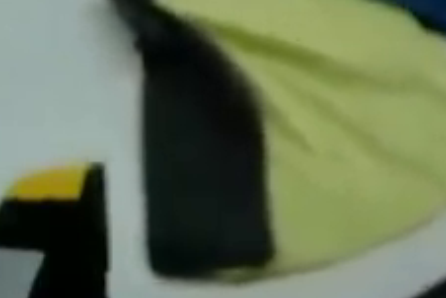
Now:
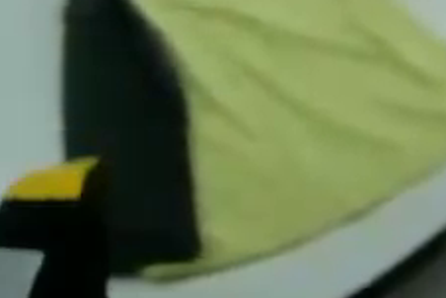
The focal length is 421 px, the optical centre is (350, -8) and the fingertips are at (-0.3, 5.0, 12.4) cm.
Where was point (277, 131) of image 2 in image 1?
[334, 152]
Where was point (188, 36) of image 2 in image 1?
[247, 63]
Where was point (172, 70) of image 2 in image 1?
[235, 92]
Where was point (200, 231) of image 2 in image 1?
[273, 240]
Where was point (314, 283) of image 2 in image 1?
[369, 290]
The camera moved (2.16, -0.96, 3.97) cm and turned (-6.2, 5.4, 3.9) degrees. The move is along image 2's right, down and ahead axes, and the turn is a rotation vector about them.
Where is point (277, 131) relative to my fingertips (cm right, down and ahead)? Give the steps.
In image 1: (334, 152)
Lens distortion: too large to triangulate
Depth by eye ~ 30.7 cm
Right of the camera ~ -5.6 cm
Down from the camera ~ 10.6 cm
From the fingertips = (right, down, depth) - fingertips = (-5.6, 10.6, 30.7) - (-0.3, 5.0, 12.4) = (-5.3, 5.6, 18.3) cm
Between the fingers? no
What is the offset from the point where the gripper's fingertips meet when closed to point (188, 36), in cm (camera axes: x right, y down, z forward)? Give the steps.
In image 1: (247, 63)
Lens distortion: too large to triangulate
Depth by eye ~ 34.9 cm
Right of the camera ~ -14.2 cm
Down from the camera ~ 3.9 cm
From the fingertips = (right, down, depth) - fingertips = (-14.2, 3.9, 34.9) - (-0.3, 5.0, 12.4) = (-13.9, -1.1, 22.5) cm
Between the fingers? no
